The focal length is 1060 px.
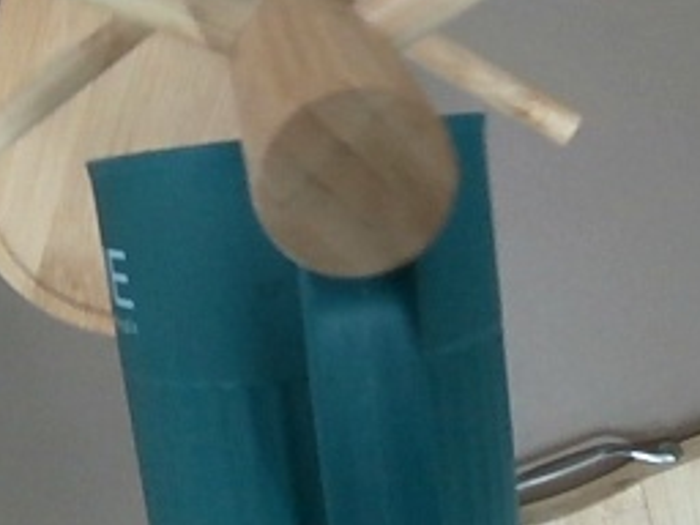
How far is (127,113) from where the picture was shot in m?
0.402

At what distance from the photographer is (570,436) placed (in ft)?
1.692

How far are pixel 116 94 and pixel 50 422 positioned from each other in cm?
15.6

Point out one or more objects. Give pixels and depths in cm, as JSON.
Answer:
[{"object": "cup", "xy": [285, 441], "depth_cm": 18.0}]

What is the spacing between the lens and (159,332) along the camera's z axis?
7.43 inches

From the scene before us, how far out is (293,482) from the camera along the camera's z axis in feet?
0.594

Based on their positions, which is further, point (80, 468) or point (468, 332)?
point (80, 468)

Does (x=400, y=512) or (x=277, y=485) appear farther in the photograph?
(x=277, y=485)

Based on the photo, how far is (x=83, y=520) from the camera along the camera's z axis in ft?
1.617

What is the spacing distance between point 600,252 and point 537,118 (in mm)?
224

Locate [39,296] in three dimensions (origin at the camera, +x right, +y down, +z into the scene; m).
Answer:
(-0.126, 0.014, 0.429)

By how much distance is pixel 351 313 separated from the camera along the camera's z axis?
0.488ft

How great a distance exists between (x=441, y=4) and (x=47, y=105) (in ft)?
0.477

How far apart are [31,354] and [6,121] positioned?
0.206 m

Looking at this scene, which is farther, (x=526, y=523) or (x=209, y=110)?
(x=526, y=523)

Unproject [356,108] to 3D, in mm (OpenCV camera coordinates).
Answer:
(1, -17, 118)

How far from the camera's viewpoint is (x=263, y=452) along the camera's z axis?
7.15 inches

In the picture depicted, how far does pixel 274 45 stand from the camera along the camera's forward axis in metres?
0.143
